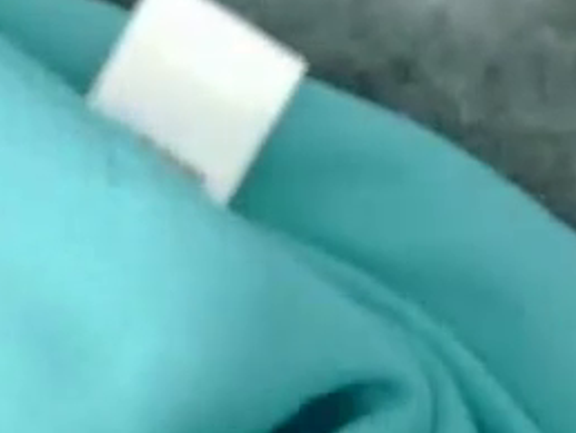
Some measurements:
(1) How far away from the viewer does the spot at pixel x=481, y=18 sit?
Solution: Roughly 8.5 cm.
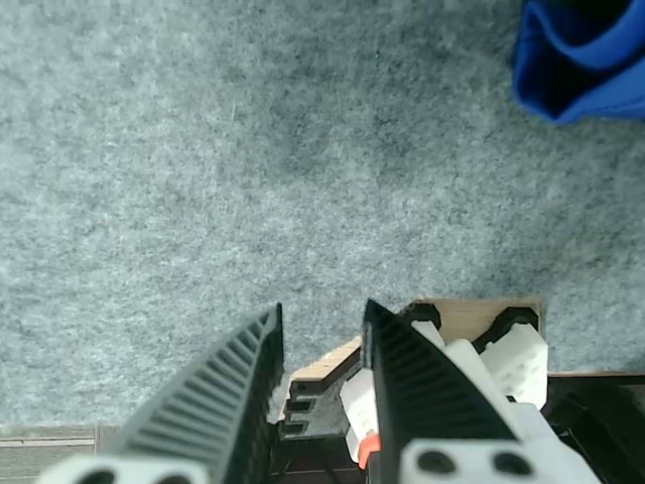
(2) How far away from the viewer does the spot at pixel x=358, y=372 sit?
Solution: Roughly 21.5 cm.
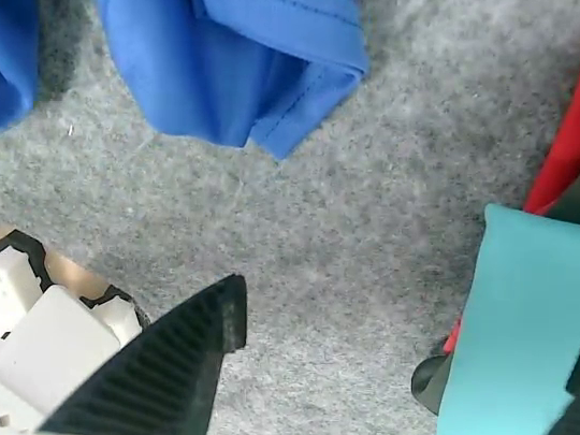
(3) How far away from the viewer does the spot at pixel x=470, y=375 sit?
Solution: Roughly 16.4 cm.
